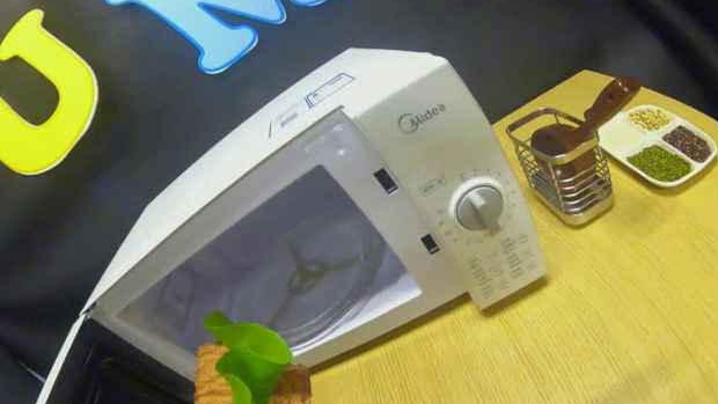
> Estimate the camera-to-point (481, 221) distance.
11.1 in
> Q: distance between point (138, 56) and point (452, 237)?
22.0 in
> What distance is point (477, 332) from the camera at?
12.5 in
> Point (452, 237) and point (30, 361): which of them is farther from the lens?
Point (30, 361)
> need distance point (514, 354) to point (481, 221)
5.1 in
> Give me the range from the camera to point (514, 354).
10.9 in
